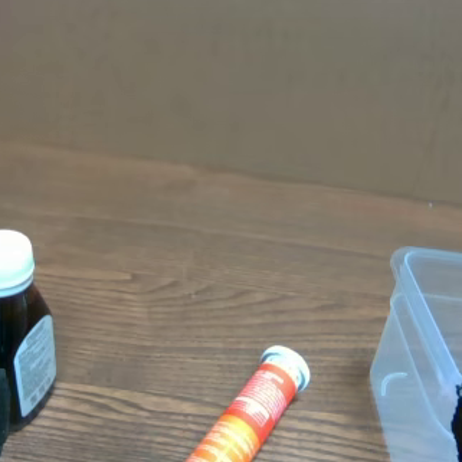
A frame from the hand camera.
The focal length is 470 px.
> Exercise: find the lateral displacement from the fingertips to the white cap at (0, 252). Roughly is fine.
Left by 11 centimetres.
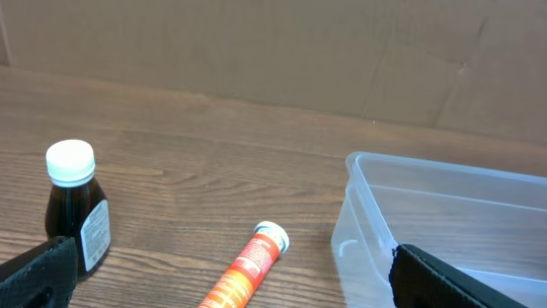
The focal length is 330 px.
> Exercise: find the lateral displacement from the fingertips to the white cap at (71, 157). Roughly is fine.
Left by 11 centimetres.
